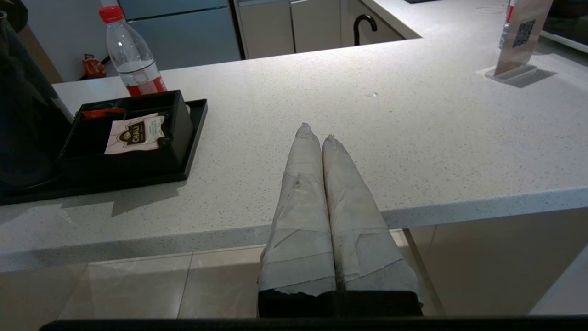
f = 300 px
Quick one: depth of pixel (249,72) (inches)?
The depth is 28.8 inches.
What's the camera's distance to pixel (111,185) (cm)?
Depth: 43.9 centimetres.
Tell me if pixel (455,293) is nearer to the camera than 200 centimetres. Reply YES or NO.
YES
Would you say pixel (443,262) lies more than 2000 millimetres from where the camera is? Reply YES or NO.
NO
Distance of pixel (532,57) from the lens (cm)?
Depth: 65.2 centimetres.
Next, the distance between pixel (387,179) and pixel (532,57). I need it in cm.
Around 54.9 centimetres, point to point.
